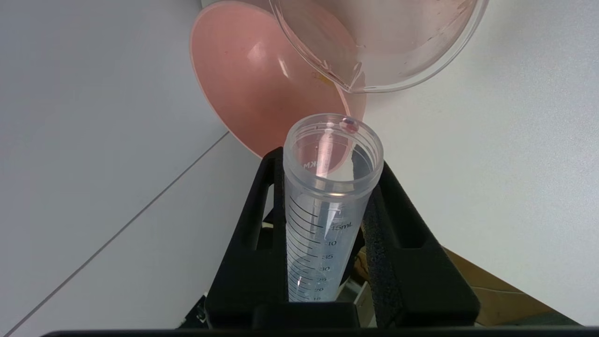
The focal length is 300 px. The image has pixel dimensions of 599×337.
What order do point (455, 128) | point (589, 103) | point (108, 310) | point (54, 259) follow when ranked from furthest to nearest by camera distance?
1. point (108, 310)
2. point (54, 259)
3. point (455, 128)
4. point (589, 103)

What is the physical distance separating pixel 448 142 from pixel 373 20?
0.118 metres

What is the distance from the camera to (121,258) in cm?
38.7

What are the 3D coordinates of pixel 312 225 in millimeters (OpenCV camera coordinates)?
(6, 21, 106)

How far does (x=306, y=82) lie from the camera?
0.280 m

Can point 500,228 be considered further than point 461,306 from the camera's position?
Yes

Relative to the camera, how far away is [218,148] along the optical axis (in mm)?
461

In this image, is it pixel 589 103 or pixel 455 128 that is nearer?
pixel 589 103

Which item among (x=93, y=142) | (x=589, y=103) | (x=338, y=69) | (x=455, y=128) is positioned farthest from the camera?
(x=93, y=142)

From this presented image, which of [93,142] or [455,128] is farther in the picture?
[93,142]

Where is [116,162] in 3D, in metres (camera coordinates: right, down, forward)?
(-0.186, -0.004, 0.310)

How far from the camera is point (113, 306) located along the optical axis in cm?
42.4

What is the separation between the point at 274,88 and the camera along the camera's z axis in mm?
292

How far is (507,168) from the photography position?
23.7 centimetres

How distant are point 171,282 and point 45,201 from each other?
32.3 centimetres

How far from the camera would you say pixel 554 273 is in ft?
0.929

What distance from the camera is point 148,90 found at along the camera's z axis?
0.302m

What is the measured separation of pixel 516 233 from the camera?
27.7 cm

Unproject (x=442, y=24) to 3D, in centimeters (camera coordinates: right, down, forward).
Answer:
(9.5, -9.3, 19.6)

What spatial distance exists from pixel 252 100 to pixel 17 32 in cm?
17.2

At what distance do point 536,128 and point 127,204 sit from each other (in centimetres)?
39.7

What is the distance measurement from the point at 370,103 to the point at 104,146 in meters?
0.256

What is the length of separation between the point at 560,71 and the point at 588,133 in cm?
4.7
